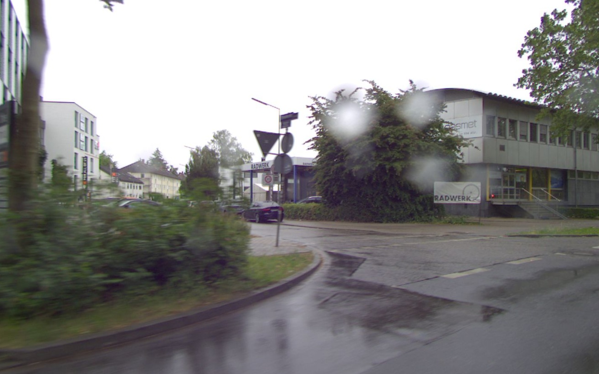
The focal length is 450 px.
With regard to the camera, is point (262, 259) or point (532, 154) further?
point (532, 154)

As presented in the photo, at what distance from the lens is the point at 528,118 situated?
1456 inches

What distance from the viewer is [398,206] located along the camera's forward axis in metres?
27.0

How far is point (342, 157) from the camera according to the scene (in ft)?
91.4

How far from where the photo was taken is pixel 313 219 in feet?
99.7

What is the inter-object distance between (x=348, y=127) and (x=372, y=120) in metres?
1.89

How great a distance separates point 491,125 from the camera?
126ft

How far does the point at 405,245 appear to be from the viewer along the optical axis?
1314 cm

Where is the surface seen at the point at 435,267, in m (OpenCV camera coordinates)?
(2.71, 1.55, 9.20)

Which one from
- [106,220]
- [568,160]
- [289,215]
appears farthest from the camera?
[568,160]

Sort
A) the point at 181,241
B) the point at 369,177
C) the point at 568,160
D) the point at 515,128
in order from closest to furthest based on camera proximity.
the point at 181,241 < the point at 369,177 < the point at 515,128 < the point at 568,160

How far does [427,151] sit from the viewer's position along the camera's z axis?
27.7 metres

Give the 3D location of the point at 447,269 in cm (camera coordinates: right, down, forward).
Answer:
(290, 156, 906)

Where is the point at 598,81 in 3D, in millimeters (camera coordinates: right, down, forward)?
(18079, -6143, 28665)

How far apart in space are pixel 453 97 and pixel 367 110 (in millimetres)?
11082

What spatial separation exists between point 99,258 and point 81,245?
0.48 m

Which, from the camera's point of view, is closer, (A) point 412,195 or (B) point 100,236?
(B) point 100,236

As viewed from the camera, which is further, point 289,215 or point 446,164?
point 289,215

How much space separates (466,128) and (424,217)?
438 inches

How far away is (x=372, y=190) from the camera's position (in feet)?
87.9

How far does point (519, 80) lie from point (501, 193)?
1065cm

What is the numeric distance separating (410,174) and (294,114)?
15.2 m

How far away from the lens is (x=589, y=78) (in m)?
30.4
